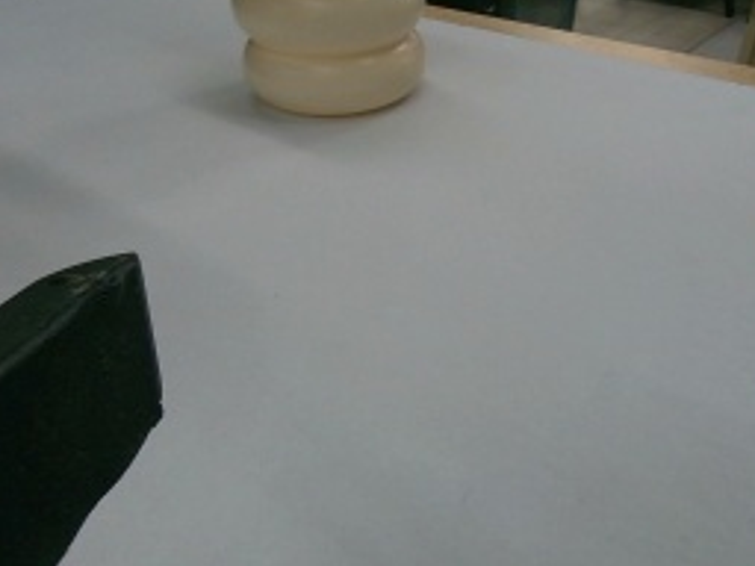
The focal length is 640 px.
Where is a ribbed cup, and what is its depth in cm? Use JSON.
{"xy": [322, 25], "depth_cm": 31.1}
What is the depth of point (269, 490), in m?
0.162
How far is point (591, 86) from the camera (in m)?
0.382
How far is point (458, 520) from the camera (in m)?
0.155
